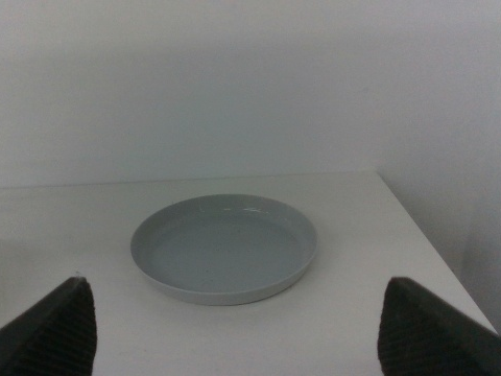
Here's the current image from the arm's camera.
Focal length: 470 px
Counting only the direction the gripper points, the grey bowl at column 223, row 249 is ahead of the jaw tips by 0.33 metres.
